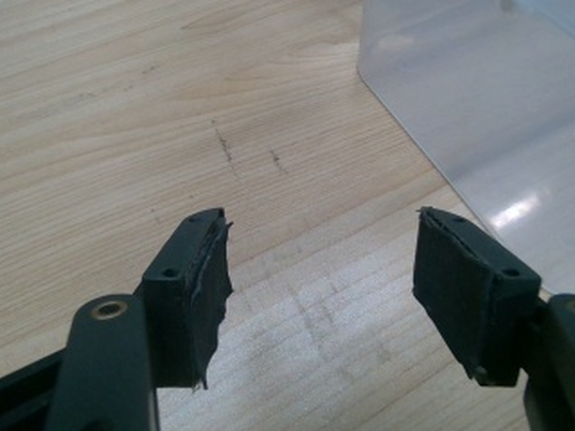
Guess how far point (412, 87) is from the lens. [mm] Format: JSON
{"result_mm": 178}
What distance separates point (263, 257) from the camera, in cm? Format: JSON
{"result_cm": 17}
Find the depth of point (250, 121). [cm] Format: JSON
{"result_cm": 21}
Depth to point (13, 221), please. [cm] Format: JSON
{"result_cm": 18}
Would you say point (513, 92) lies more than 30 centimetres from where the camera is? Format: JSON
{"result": false}
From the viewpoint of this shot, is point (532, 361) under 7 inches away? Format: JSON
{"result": true}
